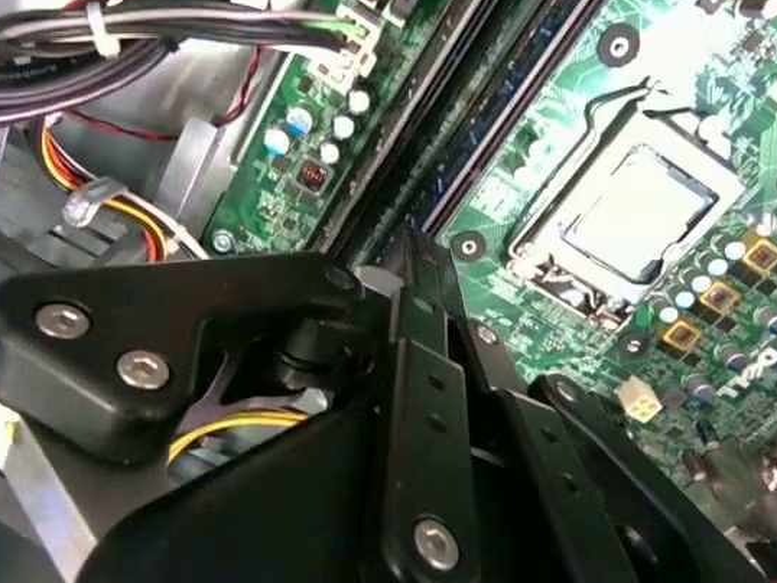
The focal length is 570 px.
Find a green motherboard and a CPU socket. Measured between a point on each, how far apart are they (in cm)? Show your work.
Green motherboard: pixel (644, 237), depth ≈ 18.7 cm
CPU socket: pixel (644, 183), depth ≈ 17.9 cm
Gap in the image plane ≈ 1.6 cm
Depth gap = 18.7 - 17.9 = 0.8 cm
Total distance = sqrt(gap in the image plane^2 + depth gap^2) = sqrt(1.6^2 + 0.8^2) = 1.8 cm
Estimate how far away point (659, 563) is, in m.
0.10
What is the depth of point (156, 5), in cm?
11.7
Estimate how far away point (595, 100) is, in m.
0.17
